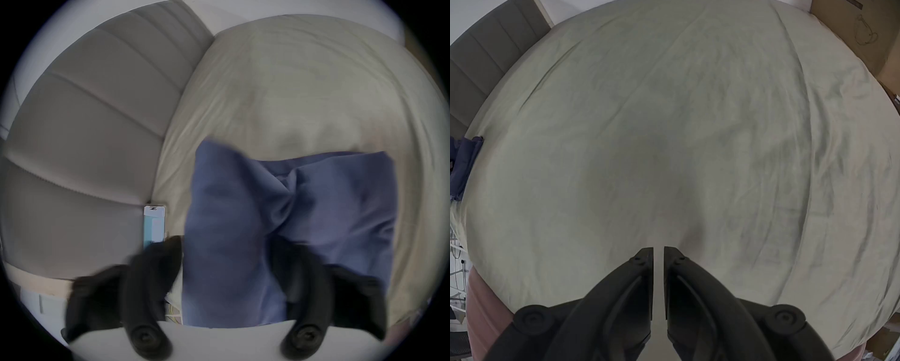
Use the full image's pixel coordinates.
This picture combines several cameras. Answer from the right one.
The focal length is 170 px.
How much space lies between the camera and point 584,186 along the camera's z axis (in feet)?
0.521

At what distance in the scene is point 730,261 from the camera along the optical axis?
0.124 m

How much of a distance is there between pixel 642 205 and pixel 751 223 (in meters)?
0.094

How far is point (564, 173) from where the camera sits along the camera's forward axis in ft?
0.547

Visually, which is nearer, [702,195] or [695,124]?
[702,195]

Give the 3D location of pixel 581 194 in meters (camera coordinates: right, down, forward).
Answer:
(-0.094, 0.014, 0.156)

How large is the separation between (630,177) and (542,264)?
13.9 cm

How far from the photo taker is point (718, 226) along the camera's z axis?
0.135m

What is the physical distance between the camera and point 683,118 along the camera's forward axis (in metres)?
0.175

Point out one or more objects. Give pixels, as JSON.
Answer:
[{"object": "headboard", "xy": [471, 62]}]

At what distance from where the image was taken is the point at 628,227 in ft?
0.462

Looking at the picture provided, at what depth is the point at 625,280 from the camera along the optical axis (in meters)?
0.065

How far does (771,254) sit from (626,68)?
295 mm

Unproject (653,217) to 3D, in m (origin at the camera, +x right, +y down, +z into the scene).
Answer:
(-0.018, 0.031, 0.142)

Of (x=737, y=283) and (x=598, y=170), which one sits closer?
(x=737, y=283)

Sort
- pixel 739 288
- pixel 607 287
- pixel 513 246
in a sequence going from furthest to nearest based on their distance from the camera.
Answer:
pixel 513 246 > pixel 739 288 > pixel 607 287

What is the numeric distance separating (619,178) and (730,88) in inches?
6.48

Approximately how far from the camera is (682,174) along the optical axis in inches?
6.04
